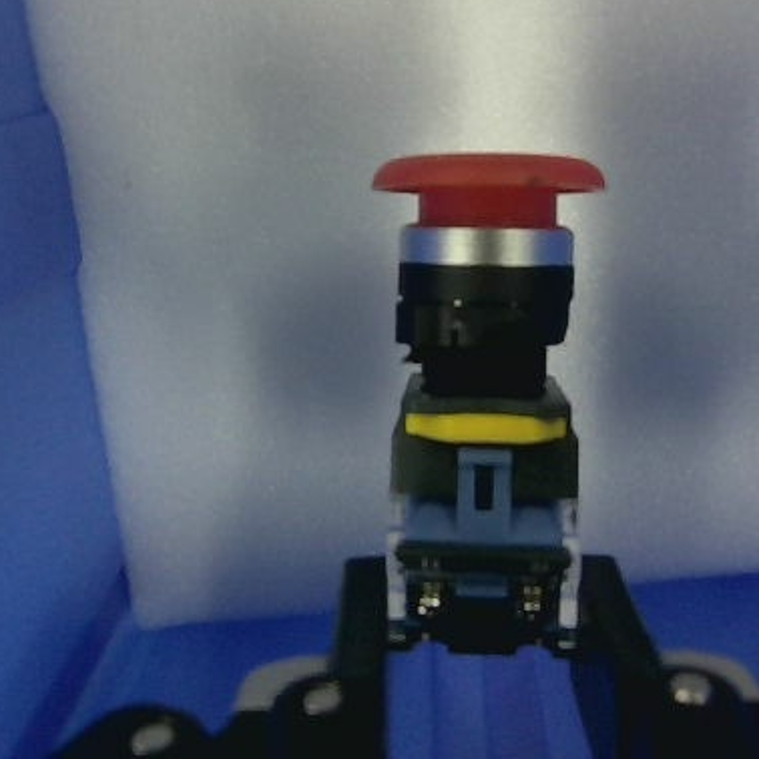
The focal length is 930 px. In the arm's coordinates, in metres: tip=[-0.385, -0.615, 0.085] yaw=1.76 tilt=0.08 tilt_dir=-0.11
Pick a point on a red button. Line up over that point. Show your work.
Red button: pixel (488, 298)
Spot straight below the gripper: (478, 613)
Offset right in the image ≈ 0.002 m
Offset up in the image ≈ 0.057 m
Image right, in the arm's axes = (cos(yaw), sin(yaw)) = (cos(1.76), sin(1.76)) = (-0.188, 0.982)
Image up, in the arm's axes = (-sin(yaw), cos(yaw)) = (-0.982, -0.188)
Move = offset right * image right + offset up * image up = 0.002 * (-0.188, 0.982) + 0.057 * (-0.982, -0.188) = (-0.056, -0.009) m
Target = tip + move = (-0.385, -0.615) + (-0.056, -0.009) = (-0.441, -0.624) m
Distance to move = sqrt((-0.056)^2 + (-0.009)^2) = 0.057 m
Lined up to begin with (within 0.02 m)? 0.057 >= 0.02, so no
